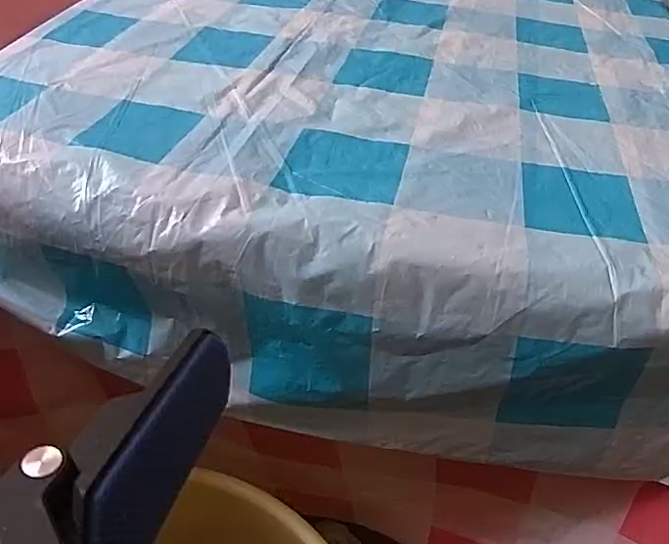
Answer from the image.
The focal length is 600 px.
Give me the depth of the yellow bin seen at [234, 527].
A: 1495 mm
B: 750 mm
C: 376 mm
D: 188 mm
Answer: C
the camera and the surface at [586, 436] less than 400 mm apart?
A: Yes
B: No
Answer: A
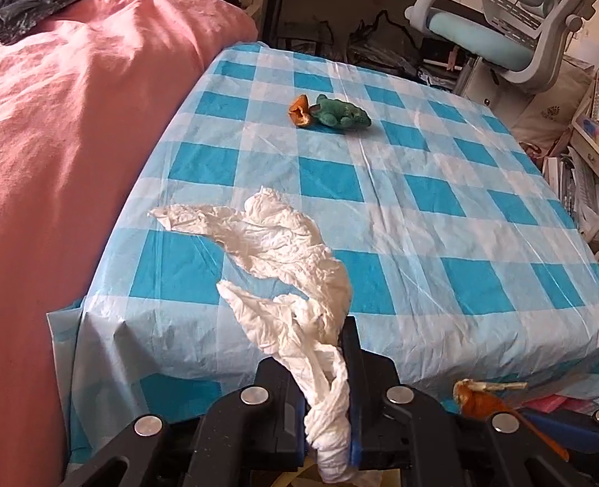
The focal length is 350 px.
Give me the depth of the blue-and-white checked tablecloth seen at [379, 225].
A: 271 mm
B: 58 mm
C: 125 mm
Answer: A
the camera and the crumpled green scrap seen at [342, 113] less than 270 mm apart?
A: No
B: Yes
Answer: A
